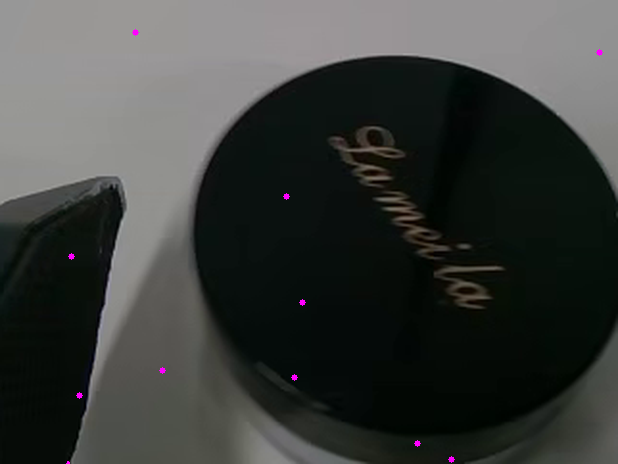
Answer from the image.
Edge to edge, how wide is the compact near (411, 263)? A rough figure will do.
5 cm.

